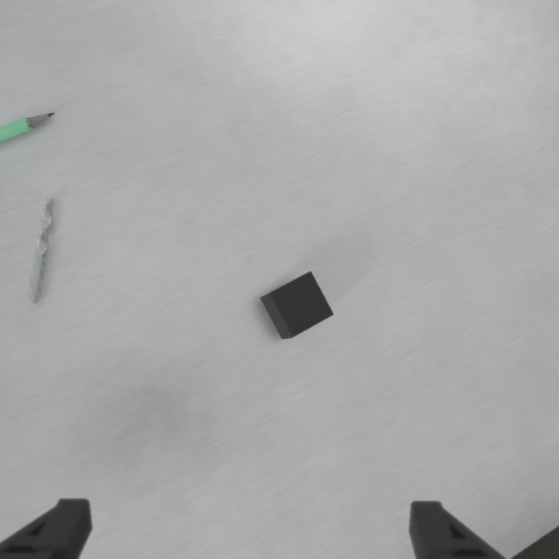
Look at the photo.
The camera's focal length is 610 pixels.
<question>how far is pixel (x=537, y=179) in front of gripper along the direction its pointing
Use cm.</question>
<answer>32.2 centimeters</answer>
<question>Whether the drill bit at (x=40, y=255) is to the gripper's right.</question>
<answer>nope</answer>
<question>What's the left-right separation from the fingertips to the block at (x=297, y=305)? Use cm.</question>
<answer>right 1.1 centimeters</answer>
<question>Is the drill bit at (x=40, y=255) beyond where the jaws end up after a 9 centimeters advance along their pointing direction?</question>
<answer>yep</answer>
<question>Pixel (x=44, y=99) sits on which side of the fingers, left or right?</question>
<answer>left</answer>
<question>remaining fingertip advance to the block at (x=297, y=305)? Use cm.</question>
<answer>21.8 centimeters</answer>
